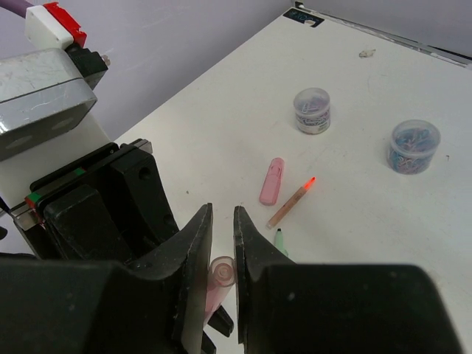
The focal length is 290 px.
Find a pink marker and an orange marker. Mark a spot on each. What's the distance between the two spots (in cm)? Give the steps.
Pink marker: at (269, 193), depth ≈ 45.5 cm
Orange marker: at (302, 191), depth ≈ 44.7 cm
Gap in the image plane ≈ 5.1 cm
Depth gap = 45.5 - 44.7 = 0.8 cm
Total distance = √(gap in the image plane² + depth gap²) = √(5.1² + 0.8²) = 5.2 cm
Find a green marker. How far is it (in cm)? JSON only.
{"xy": [279, 236], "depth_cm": 42.1}
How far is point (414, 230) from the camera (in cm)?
37.5
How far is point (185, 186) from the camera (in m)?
0.52
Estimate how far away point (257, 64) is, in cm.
64.1
